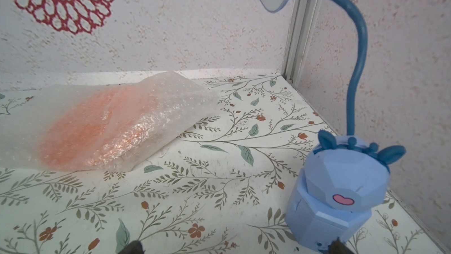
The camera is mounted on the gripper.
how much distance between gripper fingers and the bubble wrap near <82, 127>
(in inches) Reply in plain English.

The gap from the gripper tips to the bubble wrap is around 10.2 inches.

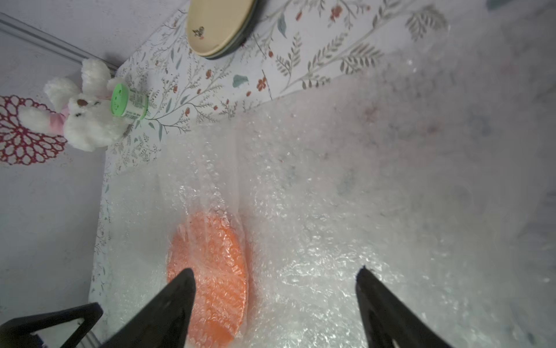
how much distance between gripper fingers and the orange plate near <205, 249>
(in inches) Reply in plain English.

The gap from the gripper tips to the orange plate near <205, 249> is around 7.8 inches.

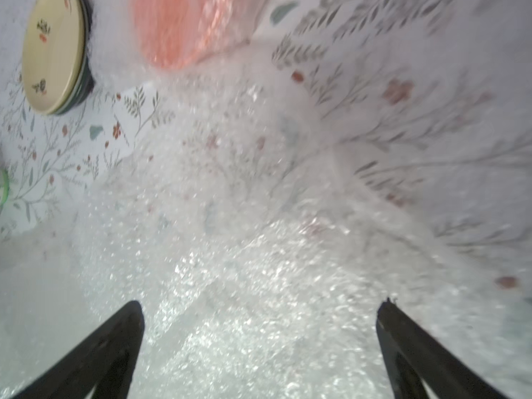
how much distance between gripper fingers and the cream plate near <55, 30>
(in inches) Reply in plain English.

The gap from the gripper tips to the cream plate is around 17.0 inches.

